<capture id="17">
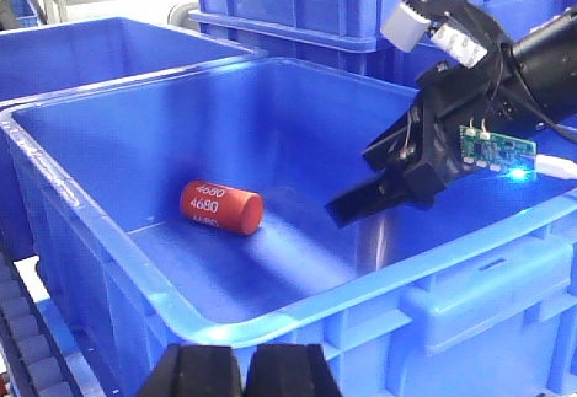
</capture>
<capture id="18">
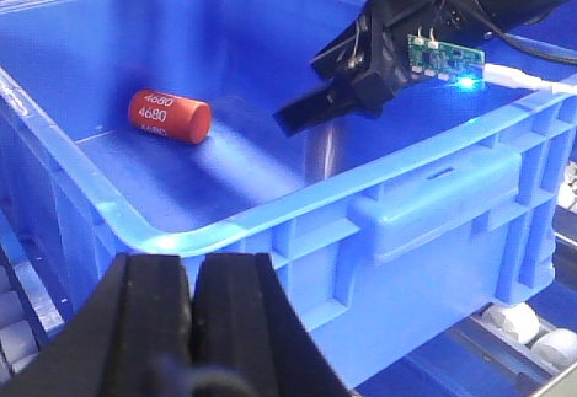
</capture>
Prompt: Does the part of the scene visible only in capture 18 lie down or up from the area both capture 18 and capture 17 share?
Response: down

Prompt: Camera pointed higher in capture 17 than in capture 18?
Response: yes

